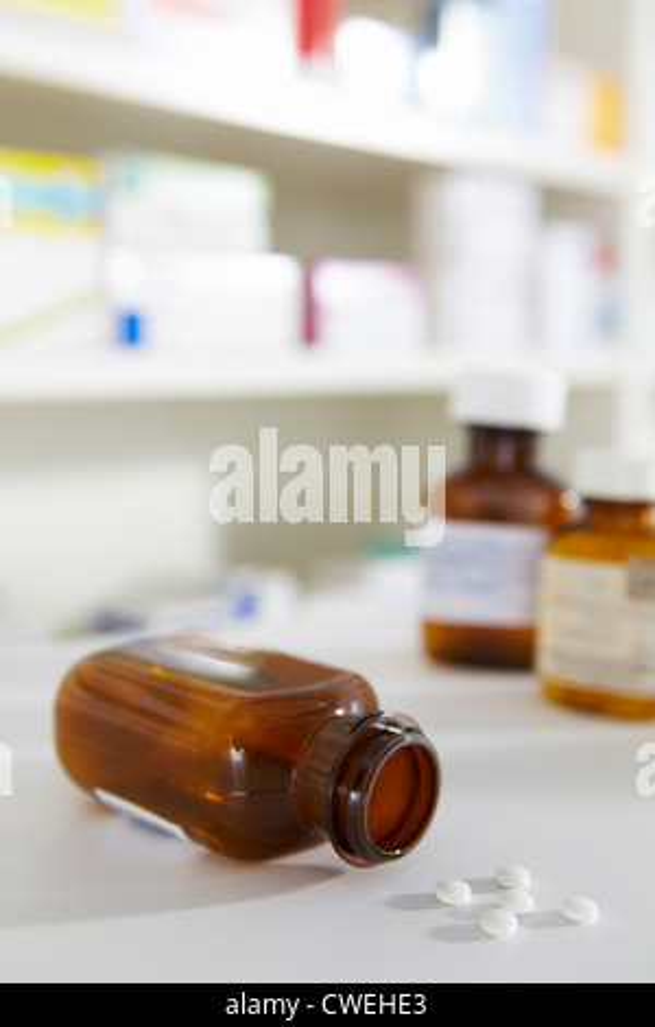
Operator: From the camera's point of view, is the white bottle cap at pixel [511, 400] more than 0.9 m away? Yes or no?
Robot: No
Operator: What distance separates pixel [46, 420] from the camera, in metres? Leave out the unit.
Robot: 0.899
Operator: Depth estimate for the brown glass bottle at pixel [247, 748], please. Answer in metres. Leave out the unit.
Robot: 0.452
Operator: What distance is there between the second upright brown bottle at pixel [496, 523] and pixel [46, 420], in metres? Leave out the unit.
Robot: 0.356
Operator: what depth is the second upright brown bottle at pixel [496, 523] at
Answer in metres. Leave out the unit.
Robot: 0.604
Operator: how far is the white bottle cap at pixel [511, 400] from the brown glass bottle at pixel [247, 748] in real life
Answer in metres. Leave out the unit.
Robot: 0.186
